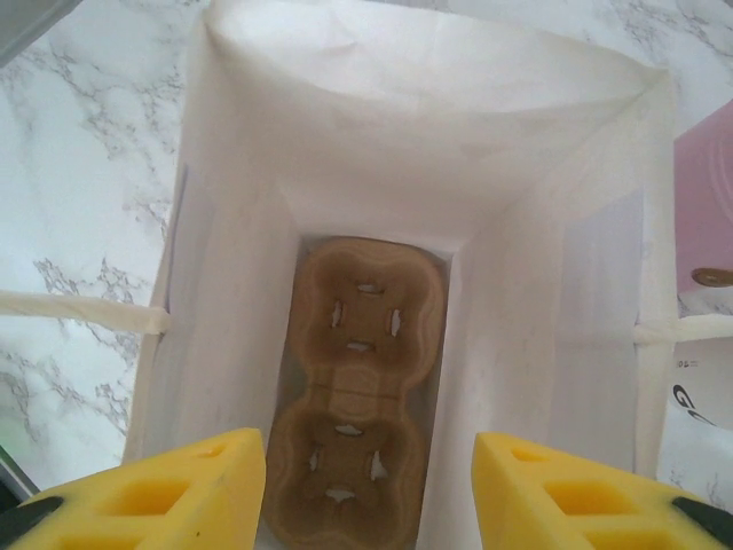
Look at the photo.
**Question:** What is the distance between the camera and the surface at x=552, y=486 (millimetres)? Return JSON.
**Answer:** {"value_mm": 70}

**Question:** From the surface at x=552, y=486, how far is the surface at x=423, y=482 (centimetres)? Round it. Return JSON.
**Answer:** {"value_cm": 26}

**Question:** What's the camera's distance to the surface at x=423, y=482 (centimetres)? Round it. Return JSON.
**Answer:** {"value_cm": 31}

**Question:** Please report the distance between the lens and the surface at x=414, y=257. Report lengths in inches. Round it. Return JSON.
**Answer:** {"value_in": 13}

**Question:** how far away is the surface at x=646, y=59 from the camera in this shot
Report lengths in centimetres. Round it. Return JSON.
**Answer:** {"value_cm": 40}

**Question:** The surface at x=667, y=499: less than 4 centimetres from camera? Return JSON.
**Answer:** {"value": false}

